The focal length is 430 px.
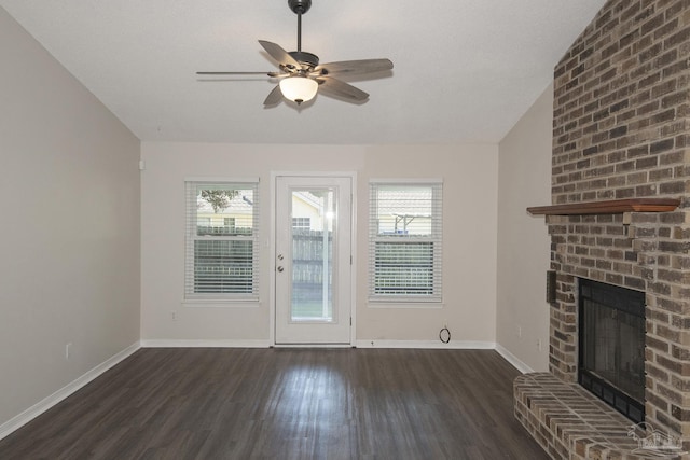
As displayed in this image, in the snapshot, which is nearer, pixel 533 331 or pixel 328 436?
pixel 328 436

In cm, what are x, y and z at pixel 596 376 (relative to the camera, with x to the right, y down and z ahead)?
(176, 102, 302)

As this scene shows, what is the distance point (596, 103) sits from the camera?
2.94m

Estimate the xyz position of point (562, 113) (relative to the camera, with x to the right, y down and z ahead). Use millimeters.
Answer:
(1718, -921, 3422)

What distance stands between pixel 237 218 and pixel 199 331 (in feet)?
4.51

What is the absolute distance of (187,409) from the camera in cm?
333

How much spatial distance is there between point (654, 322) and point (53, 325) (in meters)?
4.12

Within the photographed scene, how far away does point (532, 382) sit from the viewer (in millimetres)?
3166

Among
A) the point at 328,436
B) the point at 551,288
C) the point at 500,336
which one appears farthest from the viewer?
the point at 500,336

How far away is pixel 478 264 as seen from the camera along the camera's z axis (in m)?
4.99

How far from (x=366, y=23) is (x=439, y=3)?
51cm

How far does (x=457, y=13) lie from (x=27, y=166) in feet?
10.5

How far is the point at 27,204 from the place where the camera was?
3.10m

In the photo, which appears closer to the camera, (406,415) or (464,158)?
(406,415)

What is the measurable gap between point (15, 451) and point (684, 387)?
383 centimetres

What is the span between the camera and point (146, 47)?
10.9 feet

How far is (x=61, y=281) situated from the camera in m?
3.51

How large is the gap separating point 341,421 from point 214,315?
2392 mm

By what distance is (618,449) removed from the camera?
2.22m

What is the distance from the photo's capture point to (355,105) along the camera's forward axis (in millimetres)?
4184

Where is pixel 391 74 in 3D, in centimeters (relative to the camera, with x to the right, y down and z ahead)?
(40, -132, 367)

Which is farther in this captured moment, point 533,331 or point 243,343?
point 243,343

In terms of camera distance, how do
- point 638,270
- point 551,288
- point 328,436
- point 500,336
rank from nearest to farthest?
point 638,270 < point 328,436 < point 551,288 < point 500,336
